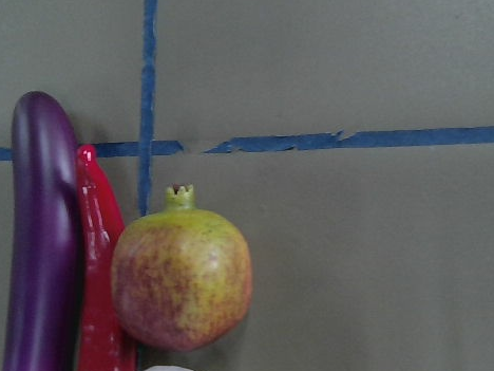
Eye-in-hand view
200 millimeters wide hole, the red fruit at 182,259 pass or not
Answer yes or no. yes
